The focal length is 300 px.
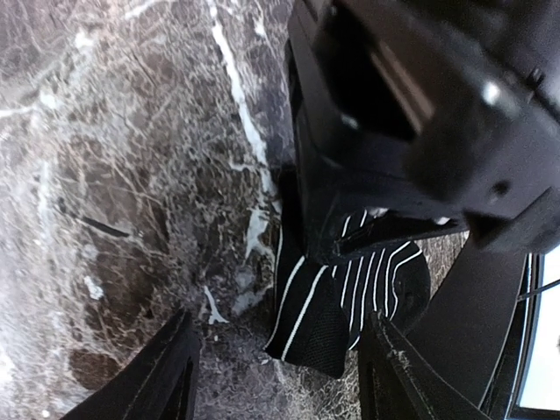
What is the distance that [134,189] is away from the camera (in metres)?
0.092

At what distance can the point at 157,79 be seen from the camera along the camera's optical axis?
0.319ft

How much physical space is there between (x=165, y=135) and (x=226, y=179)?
29mm

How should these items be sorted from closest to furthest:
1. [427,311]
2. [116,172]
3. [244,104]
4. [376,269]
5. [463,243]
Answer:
1. [116,172]
2. [244,104]
3. [376,269]
4. [427,311]
5. [463,243]

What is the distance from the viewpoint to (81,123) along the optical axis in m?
0.080

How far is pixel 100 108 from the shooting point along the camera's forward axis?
3.32 inches

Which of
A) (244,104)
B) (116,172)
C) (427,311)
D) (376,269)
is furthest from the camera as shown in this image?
(427,311)

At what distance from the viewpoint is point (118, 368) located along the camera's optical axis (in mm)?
84

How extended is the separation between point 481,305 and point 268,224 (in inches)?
7.72

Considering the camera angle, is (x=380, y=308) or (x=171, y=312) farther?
(x=380, y=308)

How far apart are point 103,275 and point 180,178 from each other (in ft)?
0.143

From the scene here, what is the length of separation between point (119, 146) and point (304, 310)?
3.78 inches

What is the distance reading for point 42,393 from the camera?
6.5cm

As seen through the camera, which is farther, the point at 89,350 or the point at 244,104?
the point at 244,104

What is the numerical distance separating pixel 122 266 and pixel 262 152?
7.3cm

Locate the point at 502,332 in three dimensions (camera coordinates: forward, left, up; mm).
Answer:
(162, -160, -87)

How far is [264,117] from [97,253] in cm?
8.7

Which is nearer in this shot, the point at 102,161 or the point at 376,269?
the point at 102,161

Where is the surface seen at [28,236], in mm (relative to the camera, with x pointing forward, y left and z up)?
(69, 76, -8)

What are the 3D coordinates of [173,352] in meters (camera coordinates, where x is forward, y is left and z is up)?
(0.062, 0.025, -0.033)

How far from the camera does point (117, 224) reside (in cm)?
8.8

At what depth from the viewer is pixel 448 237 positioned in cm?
26.4

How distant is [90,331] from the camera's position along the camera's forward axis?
8.0 cm
